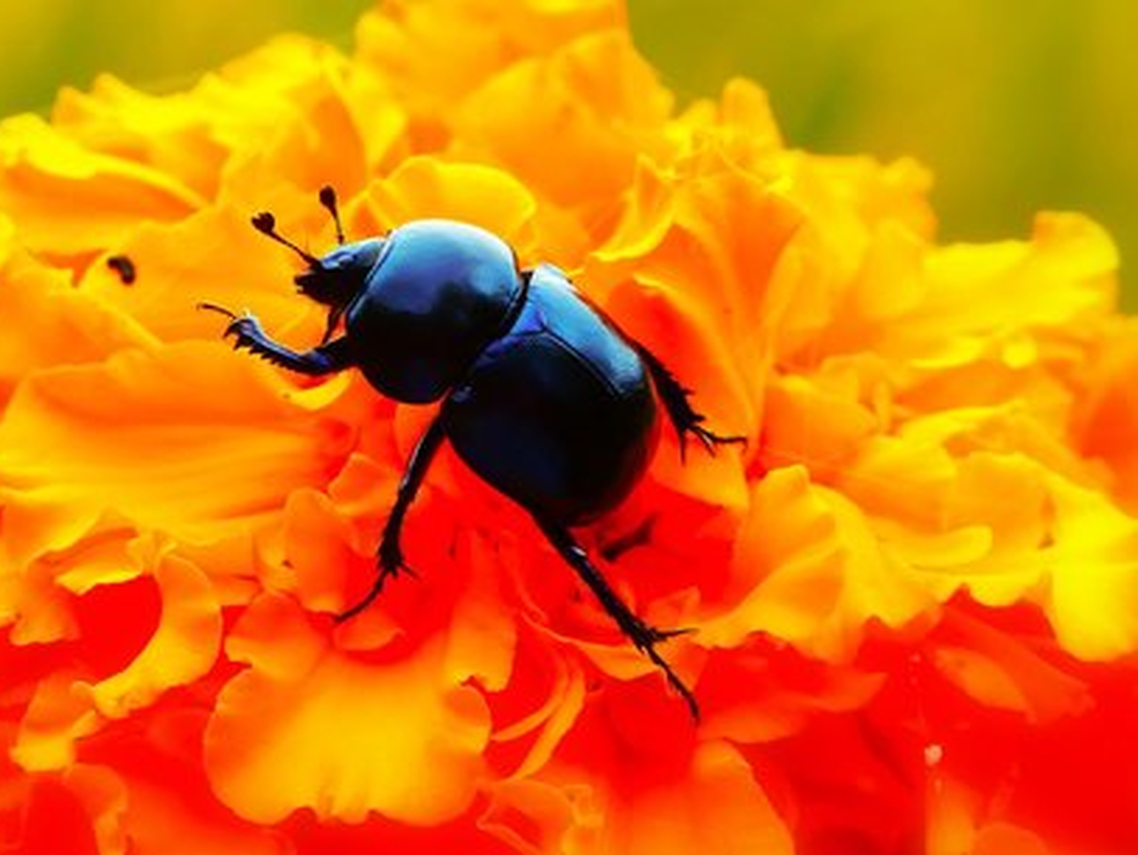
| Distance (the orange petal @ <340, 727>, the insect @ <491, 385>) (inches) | 0.7 |
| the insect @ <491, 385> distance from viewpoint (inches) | 6.0 |
